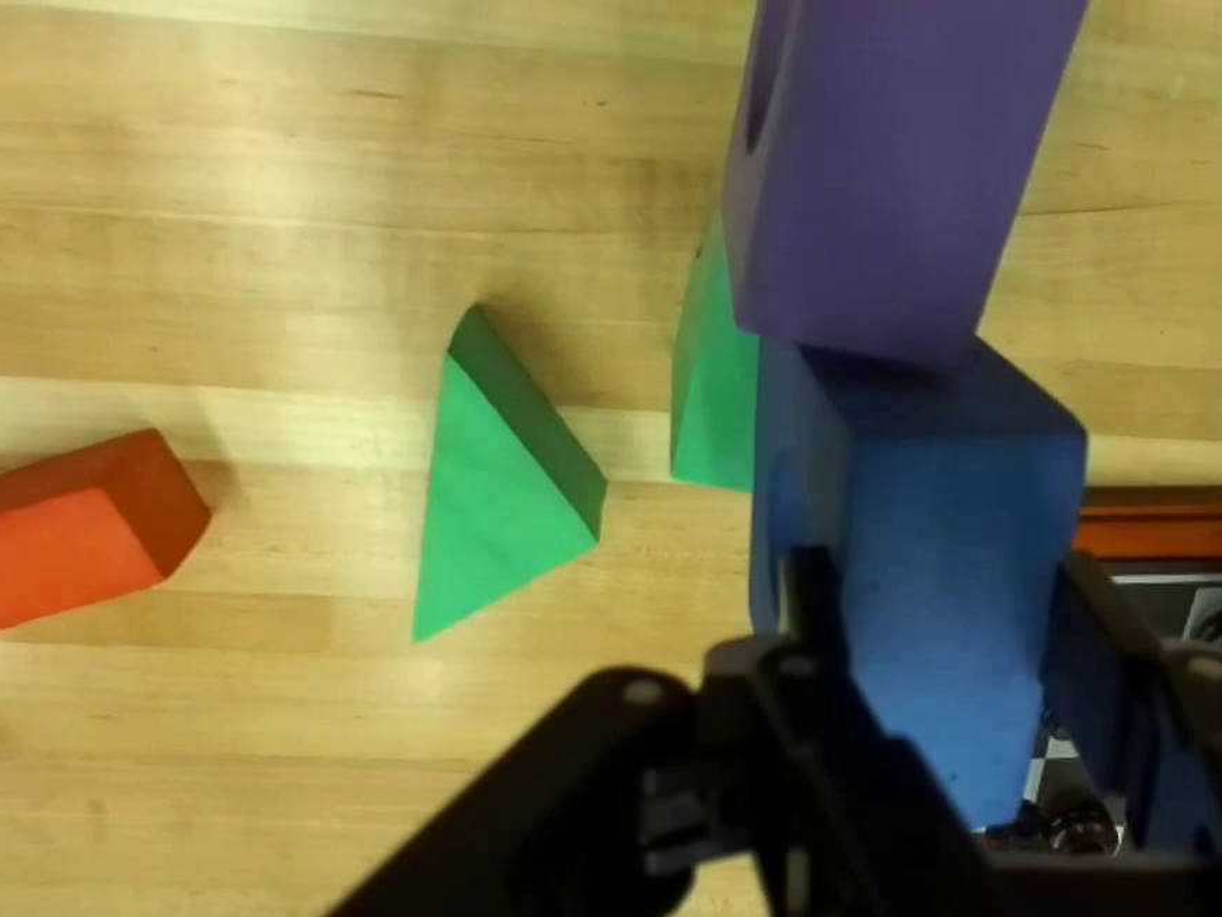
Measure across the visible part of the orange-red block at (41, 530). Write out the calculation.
Physical size ≈ 4.7 cm
Opposite edges: (22, 468), (65, 609)
Size in the image = √((65 - 22)² + (609 - 468)²) = 147 px
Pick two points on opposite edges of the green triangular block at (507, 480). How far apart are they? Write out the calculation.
Physical size ≈ 5.4 cm
Opposite edges: (430, 472), (604, 491)
Size in the image = √((604 - 430)² + (491 - 472)²) = 175 px
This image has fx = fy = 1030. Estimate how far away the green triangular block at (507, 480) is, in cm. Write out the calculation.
Depth = focal length · physical size / size in the image = 1030 · 5.4 / 175 = 31.8 cm
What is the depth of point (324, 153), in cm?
28.4
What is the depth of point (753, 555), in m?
0.228
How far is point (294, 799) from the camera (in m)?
0.411
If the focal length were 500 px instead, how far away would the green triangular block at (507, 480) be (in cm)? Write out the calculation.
Depth = focal length · physical size / size in the image = 500 · 5.4 / 175 = 15.4 cm
